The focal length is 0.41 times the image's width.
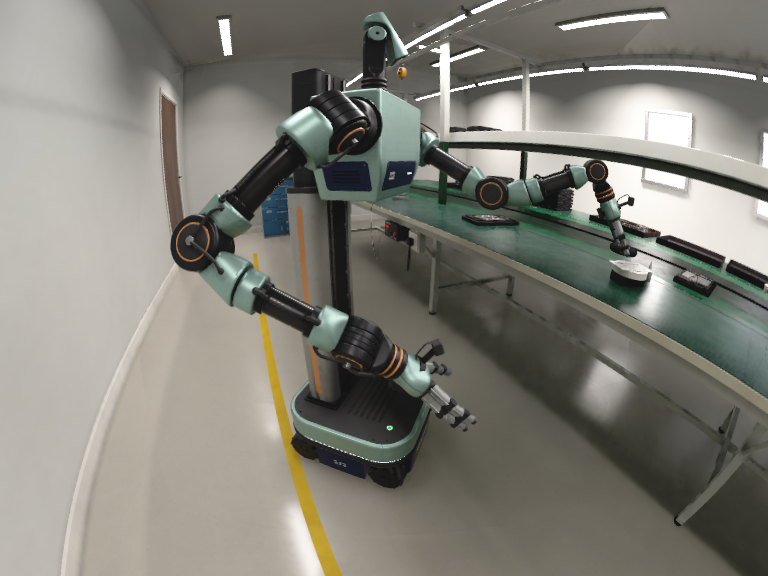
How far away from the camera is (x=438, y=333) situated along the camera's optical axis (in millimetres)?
1941

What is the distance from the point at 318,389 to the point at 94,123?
76.68 inches

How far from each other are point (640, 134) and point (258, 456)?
14.521 feet

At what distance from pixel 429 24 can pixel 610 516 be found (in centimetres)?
242.5

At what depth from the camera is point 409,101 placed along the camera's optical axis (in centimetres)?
467.9

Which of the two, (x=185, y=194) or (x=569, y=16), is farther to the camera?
(x=185, y=194)

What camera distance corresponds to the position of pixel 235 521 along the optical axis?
778 mm

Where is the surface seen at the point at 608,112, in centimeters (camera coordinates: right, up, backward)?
(274.7, 214.7, -274.4)

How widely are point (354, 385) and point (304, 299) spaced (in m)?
0.432

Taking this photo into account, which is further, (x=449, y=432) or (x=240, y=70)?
(x=240, y=70)

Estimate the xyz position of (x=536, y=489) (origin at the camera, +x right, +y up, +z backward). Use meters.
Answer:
(0.561, -0.741, -0.899)

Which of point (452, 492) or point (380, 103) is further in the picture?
point (452, 492)

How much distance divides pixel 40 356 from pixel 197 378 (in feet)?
2.905

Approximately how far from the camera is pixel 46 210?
0.748 meters

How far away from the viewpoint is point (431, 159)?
891 millimetres

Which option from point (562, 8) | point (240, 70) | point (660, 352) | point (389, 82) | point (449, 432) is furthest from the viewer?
point (389, 82)

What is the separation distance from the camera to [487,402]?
4.468ft

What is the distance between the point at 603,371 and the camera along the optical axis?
4.872 ft

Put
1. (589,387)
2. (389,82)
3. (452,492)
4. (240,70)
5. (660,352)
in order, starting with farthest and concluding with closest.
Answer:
(389,82)
(240,70)
(589,387)
(452,492)
(660,352)

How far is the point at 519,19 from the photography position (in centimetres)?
220.1

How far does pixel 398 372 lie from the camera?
0.511 m

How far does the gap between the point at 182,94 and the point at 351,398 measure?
15.417ft

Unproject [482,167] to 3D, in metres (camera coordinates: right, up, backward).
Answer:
(1.761, 2.154, -5.170)
